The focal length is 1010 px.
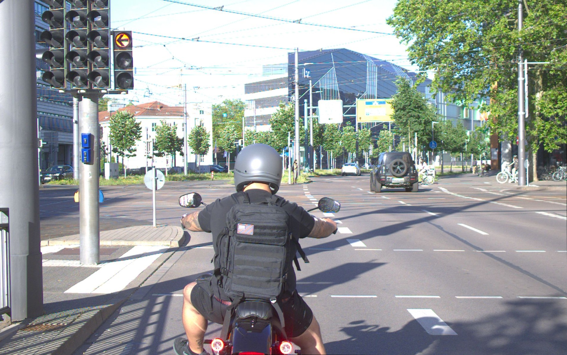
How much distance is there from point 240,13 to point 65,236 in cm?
1048

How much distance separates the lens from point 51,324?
8.60 metres

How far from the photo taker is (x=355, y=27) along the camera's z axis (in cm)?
3387

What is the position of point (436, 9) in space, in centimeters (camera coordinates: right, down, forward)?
(984, -1035, 6408)

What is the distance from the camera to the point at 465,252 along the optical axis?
17.1 metres

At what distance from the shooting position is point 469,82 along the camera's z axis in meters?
69.4

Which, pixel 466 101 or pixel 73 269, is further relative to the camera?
pixel 466 101

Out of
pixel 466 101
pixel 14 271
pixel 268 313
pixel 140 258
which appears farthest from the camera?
pixel 466 101

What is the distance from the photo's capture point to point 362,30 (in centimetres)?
3140

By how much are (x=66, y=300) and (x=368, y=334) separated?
3.41 m

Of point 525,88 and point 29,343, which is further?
point 525,88

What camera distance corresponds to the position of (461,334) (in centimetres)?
911

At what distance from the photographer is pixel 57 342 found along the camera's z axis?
312 inches

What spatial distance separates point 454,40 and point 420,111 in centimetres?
832

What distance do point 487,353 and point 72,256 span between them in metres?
8.66

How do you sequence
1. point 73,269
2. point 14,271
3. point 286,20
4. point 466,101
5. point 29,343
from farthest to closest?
point 466,101, point 286,20, point 73,269, point 14,271, point 29,343

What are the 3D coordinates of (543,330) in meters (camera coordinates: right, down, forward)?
(2.37, 1.40, 9.16)

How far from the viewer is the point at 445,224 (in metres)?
23.8

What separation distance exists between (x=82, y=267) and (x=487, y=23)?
50974mm

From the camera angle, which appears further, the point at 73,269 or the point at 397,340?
the point at 73,269

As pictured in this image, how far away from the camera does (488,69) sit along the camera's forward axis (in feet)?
222

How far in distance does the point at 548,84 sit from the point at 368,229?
1856 inches

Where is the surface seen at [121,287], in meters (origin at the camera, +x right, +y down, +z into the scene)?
(-1.86, 1.31, 11.75)
